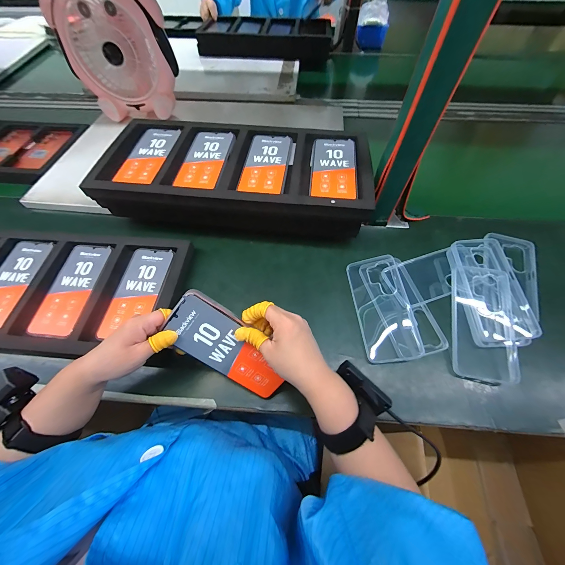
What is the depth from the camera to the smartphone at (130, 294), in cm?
41.2
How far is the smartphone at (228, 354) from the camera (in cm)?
31.2
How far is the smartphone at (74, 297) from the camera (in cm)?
41.9
